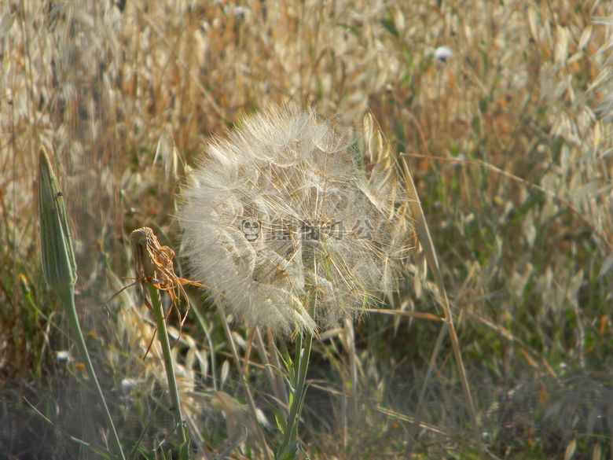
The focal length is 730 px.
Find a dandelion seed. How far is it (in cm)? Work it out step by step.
Pixel: (294, 222)
Endpoints: (187, 183), (401, 260)
Apparent size = √((401 - 187)² + (260 - 183)²) = 227 px
Actual size ≈ 9.4 cm
Depth = focal length · actual size / apparent size = 730 · 9.4 / 227 = 30.2 cm
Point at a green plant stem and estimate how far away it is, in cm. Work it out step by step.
Pixel: (86, 357)
Endpoints: (62, 289), (122, 459)
Apparent size = √((122 - 62)² + (459 - 289)²) = 180 px
Actual size ≈ 6.0 cm
Depth = focal length · actual size / apparent size = 730 · 6.0 / 180 = 24.3 cm
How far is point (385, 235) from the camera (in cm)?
30.6
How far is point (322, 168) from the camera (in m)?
0.311
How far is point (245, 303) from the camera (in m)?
0.284
